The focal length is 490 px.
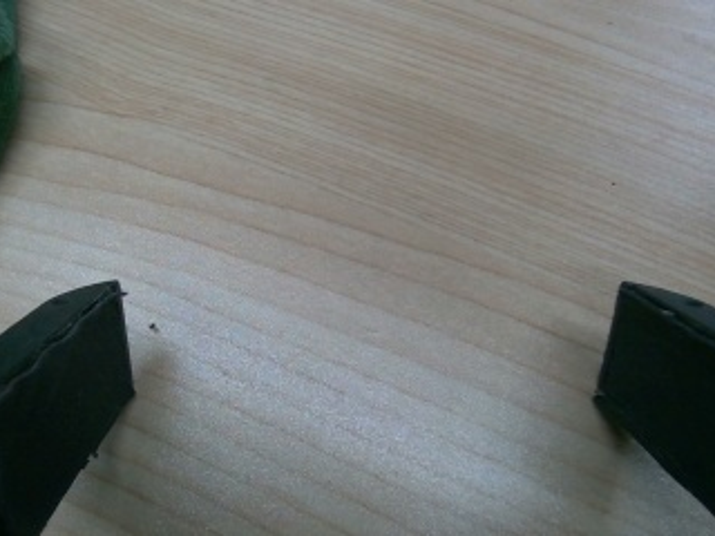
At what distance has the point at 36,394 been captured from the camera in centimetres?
5.7

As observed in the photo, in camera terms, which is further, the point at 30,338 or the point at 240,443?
the point at 240,443

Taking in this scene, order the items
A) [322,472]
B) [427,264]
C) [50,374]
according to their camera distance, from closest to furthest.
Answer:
1. [50,374]
2. [322,472]
3. [427,264]

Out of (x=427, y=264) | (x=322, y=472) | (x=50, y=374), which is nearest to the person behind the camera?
(x=50, y=374)

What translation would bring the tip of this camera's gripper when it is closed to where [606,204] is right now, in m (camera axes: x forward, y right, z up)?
(0.006, 0.058, 0.024)

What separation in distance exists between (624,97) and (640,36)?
0.027 metres

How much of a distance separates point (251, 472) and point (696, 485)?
6.8cm

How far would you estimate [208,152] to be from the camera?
0.390 feet

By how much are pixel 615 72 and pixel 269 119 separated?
0.318ft

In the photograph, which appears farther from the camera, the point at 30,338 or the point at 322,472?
the point at 322,472

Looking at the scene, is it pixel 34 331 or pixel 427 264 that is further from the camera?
pixel 427 264

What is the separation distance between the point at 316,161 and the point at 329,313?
0.040 metres

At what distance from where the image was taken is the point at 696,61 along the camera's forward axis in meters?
0.144

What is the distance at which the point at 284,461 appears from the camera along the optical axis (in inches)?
3.45

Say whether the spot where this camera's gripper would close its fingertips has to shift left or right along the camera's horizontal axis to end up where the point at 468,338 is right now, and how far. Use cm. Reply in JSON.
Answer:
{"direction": "right", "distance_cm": 2.2}

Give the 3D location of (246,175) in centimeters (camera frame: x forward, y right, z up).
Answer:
(11.6, -2.7, 2.3)

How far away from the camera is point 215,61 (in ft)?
0.438

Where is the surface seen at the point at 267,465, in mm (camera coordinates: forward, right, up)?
(87, -17, -36)

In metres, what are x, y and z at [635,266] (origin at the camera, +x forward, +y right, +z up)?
(0.112, 0.061, 0.000)

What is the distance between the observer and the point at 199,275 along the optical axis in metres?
0.103

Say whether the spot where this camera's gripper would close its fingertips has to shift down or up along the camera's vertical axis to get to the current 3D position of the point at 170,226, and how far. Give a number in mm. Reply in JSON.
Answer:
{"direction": "up", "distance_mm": 18}

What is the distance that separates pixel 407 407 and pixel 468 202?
5.1 cm

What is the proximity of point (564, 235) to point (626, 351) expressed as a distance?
0.039 m

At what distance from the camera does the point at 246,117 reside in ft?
0.409

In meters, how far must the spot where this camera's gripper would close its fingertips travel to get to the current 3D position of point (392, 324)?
0.014

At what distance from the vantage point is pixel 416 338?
0.100 meters

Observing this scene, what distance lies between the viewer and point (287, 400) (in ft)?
0.303
